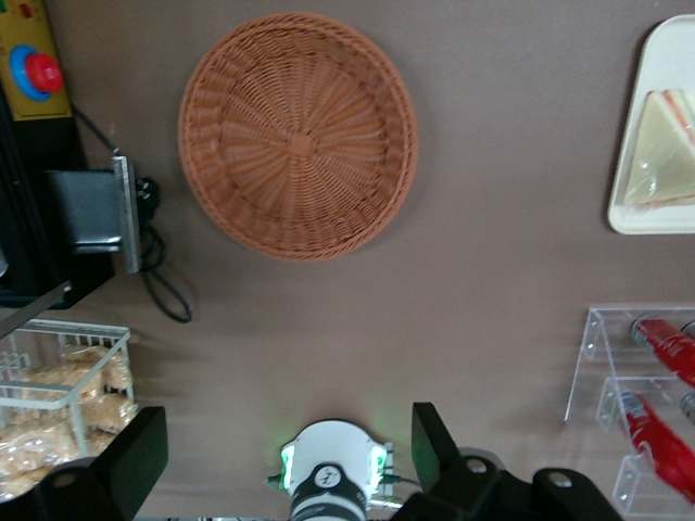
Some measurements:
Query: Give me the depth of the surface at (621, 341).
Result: 657 mm
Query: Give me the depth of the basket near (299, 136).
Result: 553 mm
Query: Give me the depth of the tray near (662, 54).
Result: 502 mm
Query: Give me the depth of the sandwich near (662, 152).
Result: 543 mm
